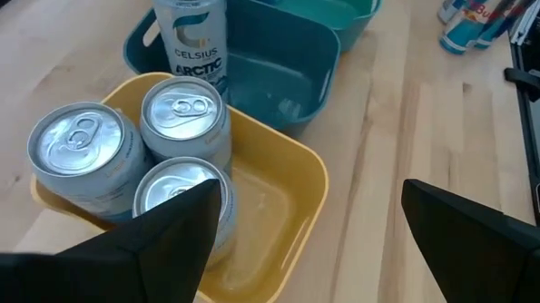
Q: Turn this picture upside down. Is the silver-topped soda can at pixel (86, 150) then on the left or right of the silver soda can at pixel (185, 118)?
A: Right
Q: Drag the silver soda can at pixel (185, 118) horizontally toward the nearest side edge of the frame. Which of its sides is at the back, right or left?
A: Right
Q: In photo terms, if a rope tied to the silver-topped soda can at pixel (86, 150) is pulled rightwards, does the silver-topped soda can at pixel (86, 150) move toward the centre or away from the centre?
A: Toward the centre
